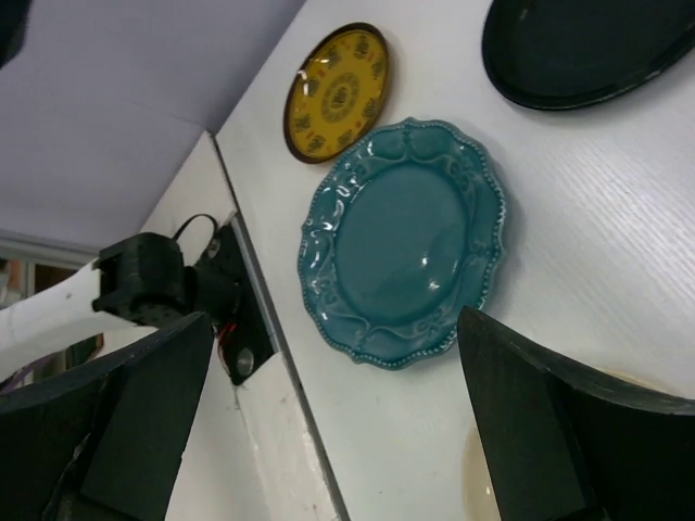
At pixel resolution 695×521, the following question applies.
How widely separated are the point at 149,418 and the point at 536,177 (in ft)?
0.906

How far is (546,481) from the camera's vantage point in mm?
83

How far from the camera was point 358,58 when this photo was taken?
44.4cm

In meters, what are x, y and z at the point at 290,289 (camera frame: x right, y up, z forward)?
(-0.062, -0.027, 0.455)

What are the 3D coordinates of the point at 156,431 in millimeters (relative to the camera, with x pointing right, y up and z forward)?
(-48, -42, 106)

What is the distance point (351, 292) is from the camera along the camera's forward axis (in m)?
0.383

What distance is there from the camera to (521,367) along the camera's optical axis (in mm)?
95

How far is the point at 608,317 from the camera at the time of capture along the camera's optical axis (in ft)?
0.810

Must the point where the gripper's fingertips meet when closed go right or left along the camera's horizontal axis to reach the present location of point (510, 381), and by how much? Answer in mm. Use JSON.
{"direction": "right", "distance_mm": 44}

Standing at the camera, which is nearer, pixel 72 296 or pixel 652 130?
pixel 652 130

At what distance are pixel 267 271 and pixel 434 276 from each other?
22.6 centimetres

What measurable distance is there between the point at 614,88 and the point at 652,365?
0.529 feet

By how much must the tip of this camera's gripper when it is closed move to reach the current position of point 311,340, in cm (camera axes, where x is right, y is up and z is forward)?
(-3.2, -5.5, 27.0)

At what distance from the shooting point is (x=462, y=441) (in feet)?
0.969

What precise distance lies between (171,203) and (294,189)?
310 millimetres

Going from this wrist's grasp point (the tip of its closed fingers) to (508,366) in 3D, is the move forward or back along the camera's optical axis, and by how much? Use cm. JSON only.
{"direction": "back", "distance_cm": 4.6}

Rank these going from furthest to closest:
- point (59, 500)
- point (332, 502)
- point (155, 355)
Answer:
point (332, 502)
point (155, 355)
point (59, 500)

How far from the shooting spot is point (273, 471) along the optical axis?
41.8 cm

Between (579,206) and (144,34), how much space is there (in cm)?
53.0

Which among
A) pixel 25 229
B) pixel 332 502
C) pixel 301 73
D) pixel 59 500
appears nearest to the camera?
pixel 59 500

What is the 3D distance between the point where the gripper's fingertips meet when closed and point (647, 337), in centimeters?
18.9

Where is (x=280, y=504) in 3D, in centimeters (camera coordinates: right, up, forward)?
(-6.5, -22.7, 40.2)

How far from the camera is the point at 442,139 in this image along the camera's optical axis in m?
0.327

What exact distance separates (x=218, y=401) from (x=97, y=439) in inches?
18.00

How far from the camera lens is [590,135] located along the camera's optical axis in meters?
0.272

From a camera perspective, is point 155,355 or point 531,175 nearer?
point 155,355

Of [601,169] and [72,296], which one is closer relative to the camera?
[601,169]
